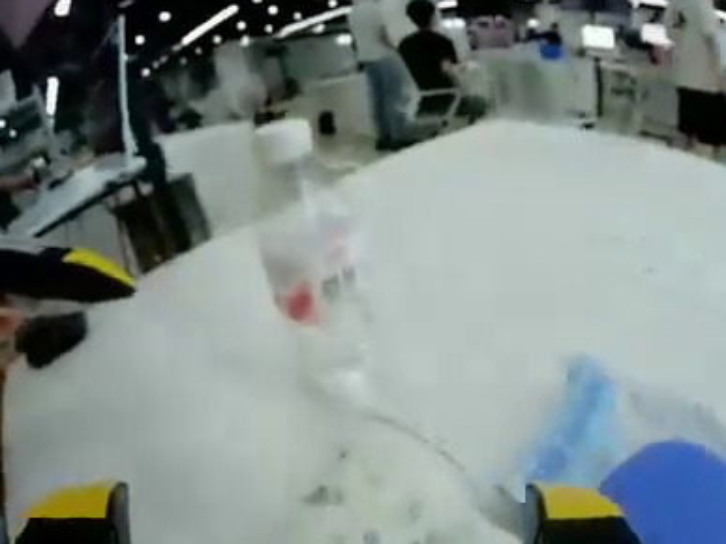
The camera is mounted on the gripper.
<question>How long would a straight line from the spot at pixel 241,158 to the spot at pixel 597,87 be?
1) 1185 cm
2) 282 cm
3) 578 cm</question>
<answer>2</answer>
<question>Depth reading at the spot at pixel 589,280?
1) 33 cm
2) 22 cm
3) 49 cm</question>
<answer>1</answer>
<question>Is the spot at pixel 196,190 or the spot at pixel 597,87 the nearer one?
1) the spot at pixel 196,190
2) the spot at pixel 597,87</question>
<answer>1</answer>
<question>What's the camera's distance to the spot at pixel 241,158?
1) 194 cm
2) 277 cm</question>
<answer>1</answer>
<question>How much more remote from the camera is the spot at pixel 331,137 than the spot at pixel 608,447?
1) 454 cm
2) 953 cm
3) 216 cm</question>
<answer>1</answer>
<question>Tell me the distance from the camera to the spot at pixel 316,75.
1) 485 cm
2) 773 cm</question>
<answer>1</answer>
